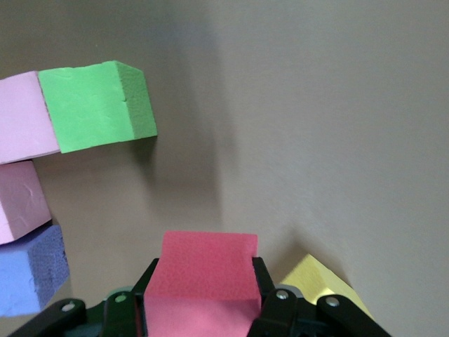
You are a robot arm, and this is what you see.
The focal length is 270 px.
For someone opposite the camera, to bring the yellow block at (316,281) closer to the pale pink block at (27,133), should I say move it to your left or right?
right
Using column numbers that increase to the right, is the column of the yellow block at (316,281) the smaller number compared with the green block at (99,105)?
no
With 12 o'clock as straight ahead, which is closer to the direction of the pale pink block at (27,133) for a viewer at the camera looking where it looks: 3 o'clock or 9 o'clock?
9 o'clock
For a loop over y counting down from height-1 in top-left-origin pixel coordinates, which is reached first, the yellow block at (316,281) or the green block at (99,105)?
the yellow block
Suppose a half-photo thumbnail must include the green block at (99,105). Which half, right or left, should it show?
left
